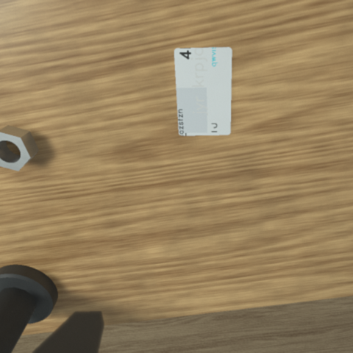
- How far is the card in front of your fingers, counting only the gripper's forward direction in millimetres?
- The card: 270 mm.
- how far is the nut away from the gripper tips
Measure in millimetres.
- Estimated at 354 mm.
